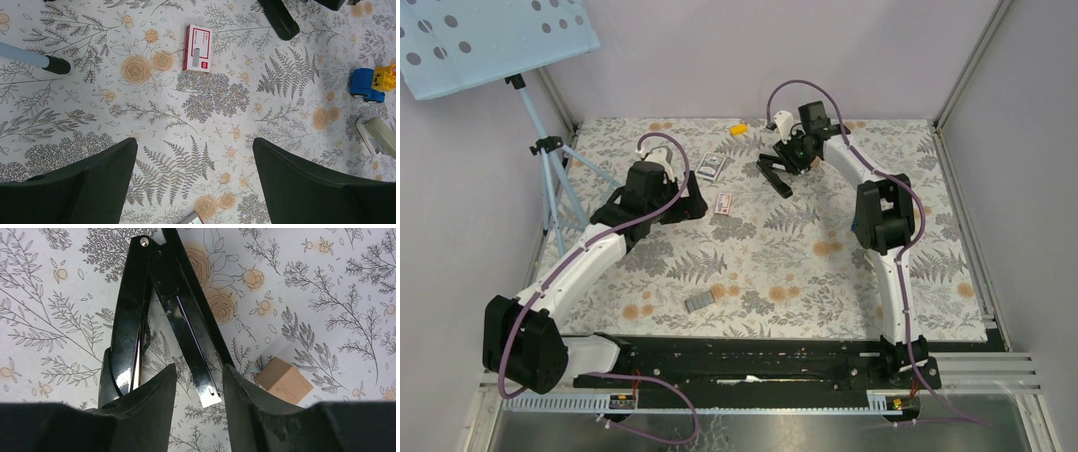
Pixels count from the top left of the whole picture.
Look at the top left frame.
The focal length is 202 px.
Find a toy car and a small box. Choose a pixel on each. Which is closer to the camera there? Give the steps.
Toy car: at (372, 85), depth ~ 40.5 cm
Small box: at (197, 49), depth ~ 29.8 cm
Comparison: 29.8 < 40.5
Closer to the camera: small box
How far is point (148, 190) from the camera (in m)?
0.292
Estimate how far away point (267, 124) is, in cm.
36.3
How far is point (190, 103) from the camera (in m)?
0.312
